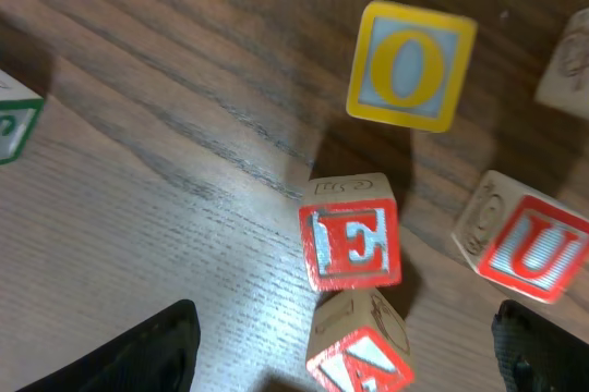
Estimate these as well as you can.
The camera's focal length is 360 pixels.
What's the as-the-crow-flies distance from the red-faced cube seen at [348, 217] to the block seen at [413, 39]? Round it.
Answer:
Roughly 5 centimetres.
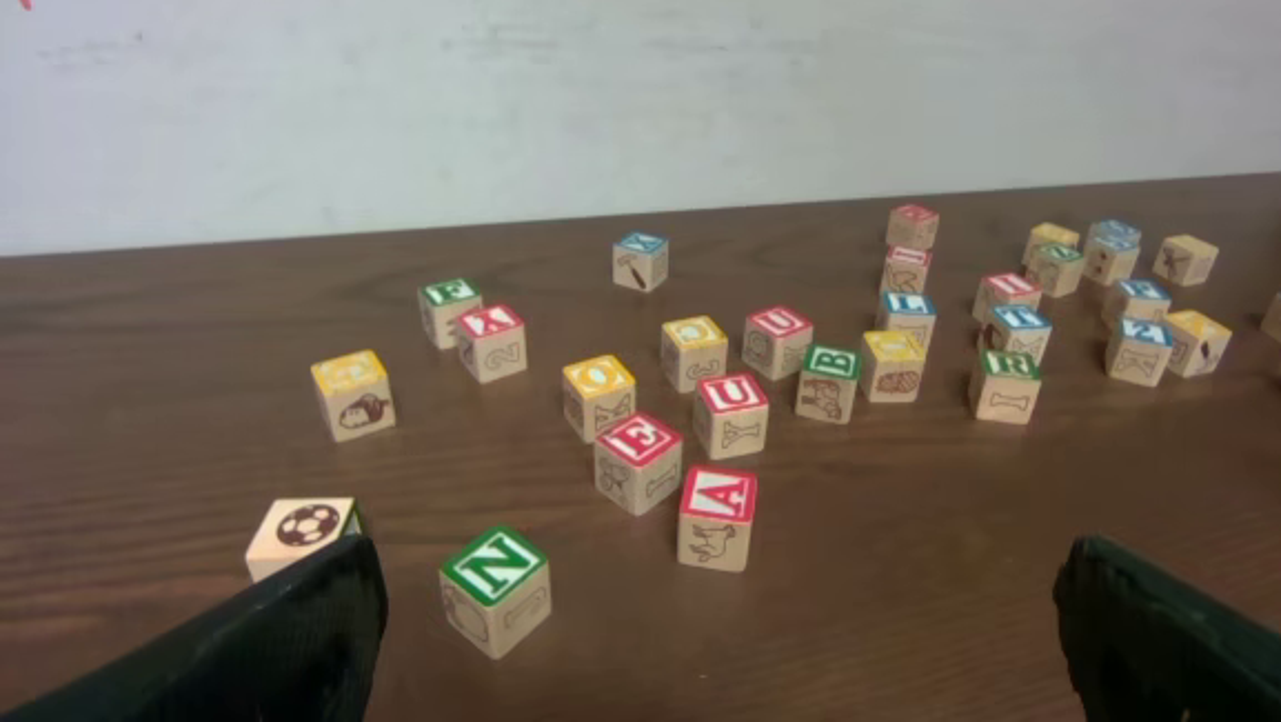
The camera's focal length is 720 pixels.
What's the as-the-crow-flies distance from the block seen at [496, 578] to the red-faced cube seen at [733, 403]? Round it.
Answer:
Roughly 14 centimetres.
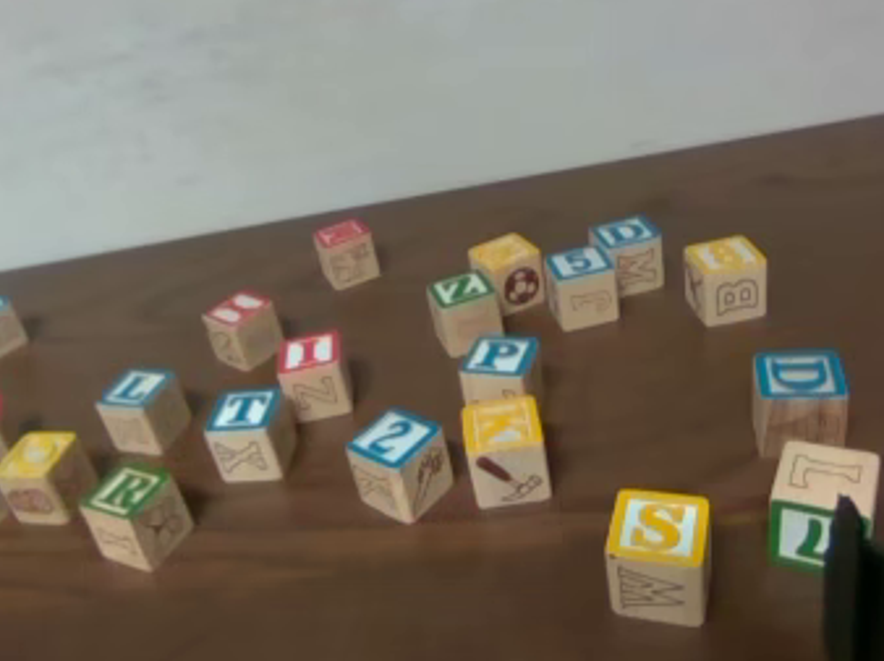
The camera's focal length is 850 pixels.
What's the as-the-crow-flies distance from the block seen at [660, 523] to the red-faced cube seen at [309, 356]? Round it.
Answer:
Roughly 19 centimetres.
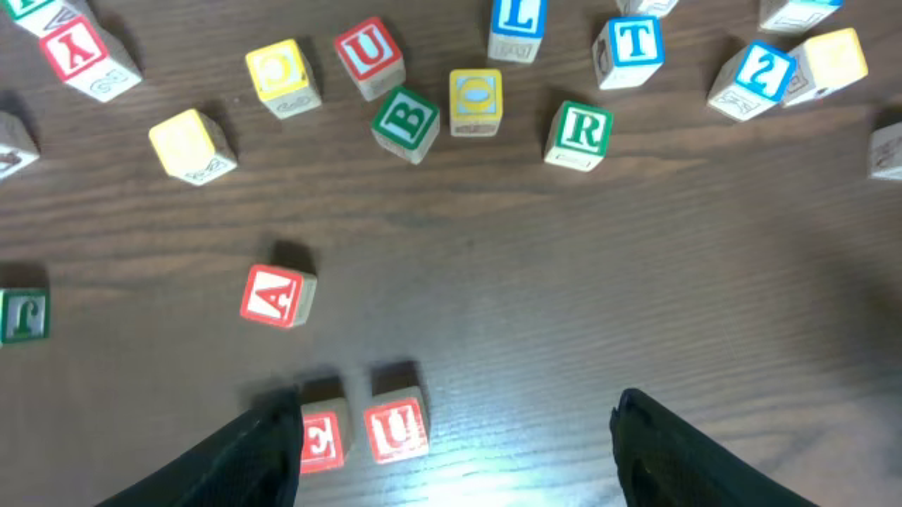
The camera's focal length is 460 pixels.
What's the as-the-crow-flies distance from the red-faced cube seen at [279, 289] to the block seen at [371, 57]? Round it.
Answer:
Roughly 14 centimetres.
